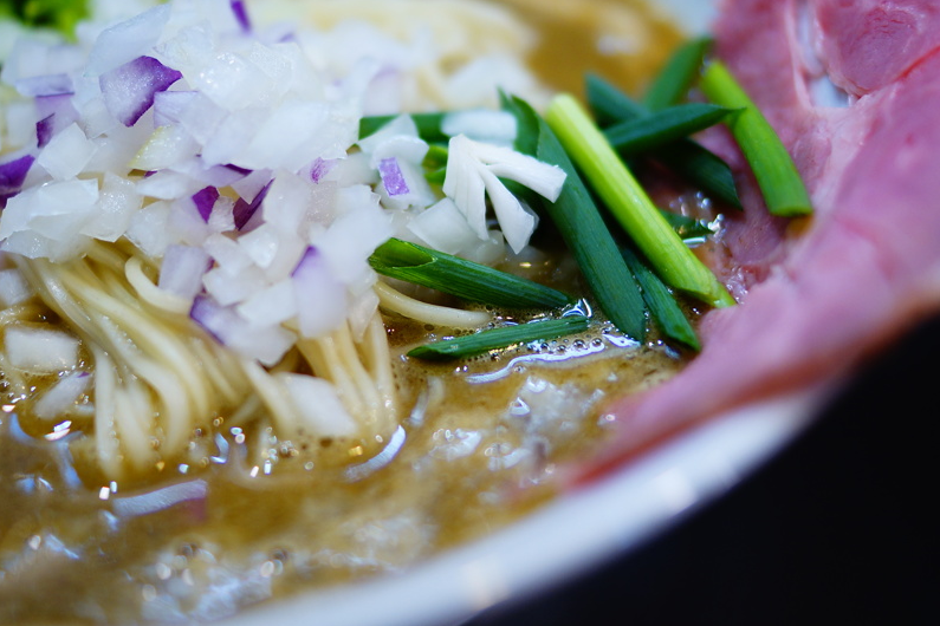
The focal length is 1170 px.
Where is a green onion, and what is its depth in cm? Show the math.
Pixel: (583, 228)
Opposite edges: (516, 97), (641, 339)
Span in pixels = √((641 − 516)² + (339 − 97)²) = 272 px
True span ≈ 3.9 cm
Distance from the camera = focal length × true span / span in pixels = 1170 × 3.9 / 272 = 16.8 cm
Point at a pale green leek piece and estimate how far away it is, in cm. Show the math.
Pixel: (630, 203)
Opposite edges: (552, 98), (713, 305)
Span in pixels = √((713 − 552)² + (305 − 98)²) = 262 px
True span ≈ 3.8 cm
Distance from the camera = focal length × true span / span in pixels = 1170 × 3.8 / 262 = 17.0 cm
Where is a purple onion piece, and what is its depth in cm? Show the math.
Pixel: (135, 87)
Opposite edges: (108, 108), (168, 66)
Span in pixels = √((168 − 108)² + (108 − 66)²) = 73 px
True span ≈ 1.0 cm
Distance from the camera = focal length × true span / span in pixels = 1170 × 1.0 / 73 = 16.0 cm
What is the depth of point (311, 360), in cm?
16.0
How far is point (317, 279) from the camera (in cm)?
15.5
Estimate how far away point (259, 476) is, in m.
0.15
